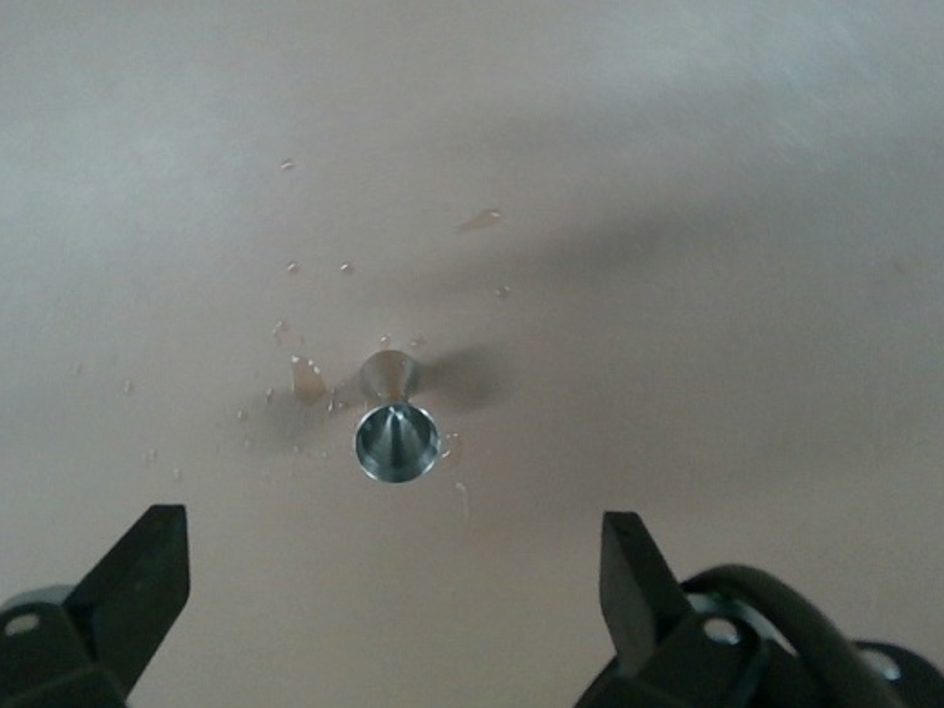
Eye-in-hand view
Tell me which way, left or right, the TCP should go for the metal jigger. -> Pretty sure it's left.
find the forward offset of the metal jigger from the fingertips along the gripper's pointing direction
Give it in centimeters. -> Approximately 22.8 centimeters.
